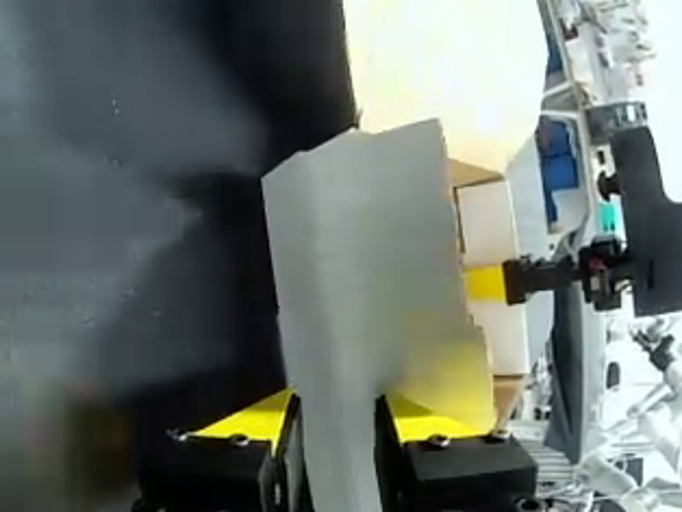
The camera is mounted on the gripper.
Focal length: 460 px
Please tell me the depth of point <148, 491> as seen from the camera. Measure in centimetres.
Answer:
Roughly 7.3 centimetres from the viewpoint.
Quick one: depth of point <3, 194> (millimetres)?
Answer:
82 millimetres.
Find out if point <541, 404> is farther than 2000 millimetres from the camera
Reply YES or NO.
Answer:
YES
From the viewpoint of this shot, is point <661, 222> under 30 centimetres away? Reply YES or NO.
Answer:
YES
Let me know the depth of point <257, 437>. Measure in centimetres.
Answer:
Maybe 9.0 centimetres.
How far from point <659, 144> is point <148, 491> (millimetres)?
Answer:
My estimate is 5010 millimetres.
